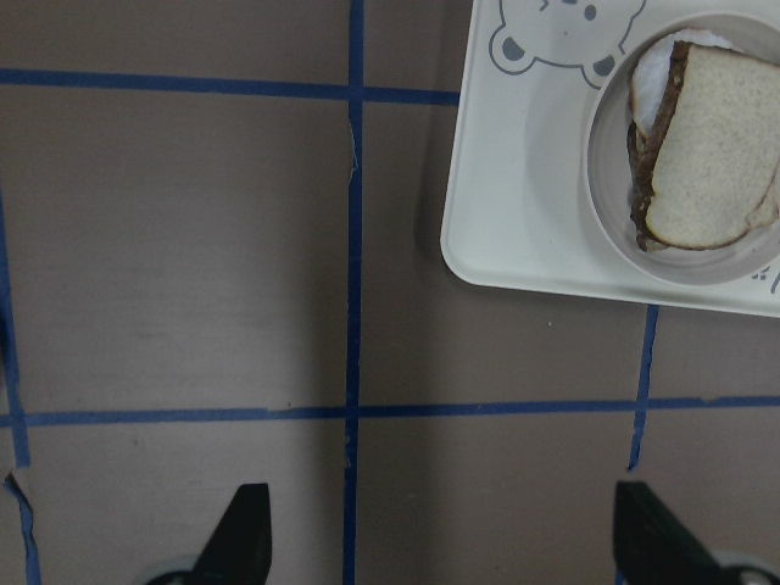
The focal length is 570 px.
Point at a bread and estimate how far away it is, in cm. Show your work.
Pixel: (705, 161)
Edge pixels: (703, 46), (703, 249)
Size in pixels = 249 − 46 = 203 px
Actual size ≈ 13.9 cm
Distance from the camera = focal length × actual size / size in pixels = 570 × 13.9 / 203 = 39.0 cm
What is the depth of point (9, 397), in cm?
39.9
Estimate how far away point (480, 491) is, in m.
0.46
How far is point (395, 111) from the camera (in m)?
0.40
